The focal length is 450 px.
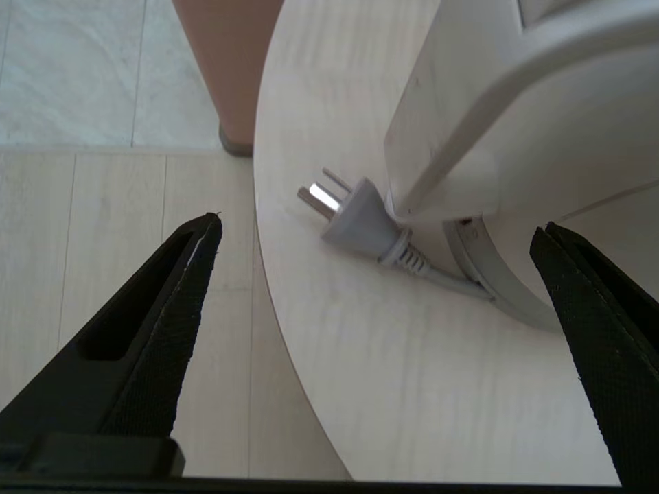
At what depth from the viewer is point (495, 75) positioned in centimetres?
8.3

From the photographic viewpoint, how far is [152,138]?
106.7cm

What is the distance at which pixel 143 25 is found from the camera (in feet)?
3.70

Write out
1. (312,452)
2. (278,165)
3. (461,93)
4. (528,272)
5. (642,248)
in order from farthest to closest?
(312,452), (278,165), (528,272), (642,248), (461,93)

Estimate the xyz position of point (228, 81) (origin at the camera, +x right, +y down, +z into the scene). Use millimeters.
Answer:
(-172, -285, 776)

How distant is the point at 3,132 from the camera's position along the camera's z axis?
41.54 inches

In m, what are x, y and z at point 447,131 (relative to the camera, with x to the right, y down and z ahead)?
(0.030, -0.029, 0.113)

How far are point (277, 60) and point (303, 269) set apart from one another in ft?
0.39

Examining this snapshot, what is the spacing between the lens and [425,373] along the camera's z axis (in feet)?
0.76

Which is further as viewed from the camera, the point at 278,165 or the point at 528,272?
the point at 278,165

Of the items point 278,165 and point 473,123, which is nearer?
point 473,123

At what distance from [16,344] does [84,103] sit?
0.57m

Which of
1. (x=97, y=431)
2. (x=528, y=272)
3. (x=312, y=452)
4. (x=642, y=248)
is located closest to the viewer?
(x=97, y=431)

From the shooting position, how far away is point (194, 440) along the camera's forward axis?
95.3 centimetres

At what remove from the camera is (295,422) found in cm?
97.0

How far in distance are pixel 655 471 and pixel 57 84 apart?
4.280 ft

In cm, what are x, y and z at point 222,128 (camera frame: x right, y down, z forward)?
(-23.9, -26.6, 101.0)

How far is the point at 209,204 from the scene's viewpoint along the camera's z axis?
3.406ft

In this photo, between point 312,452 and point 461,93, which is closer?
point 461,93

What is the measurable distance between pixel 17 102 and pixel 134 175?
0.33 m

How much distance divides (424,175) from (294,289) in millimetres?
113

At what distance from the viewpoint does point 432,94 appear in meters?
0.12

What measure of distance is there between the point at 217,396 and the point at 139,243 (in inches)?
15.09
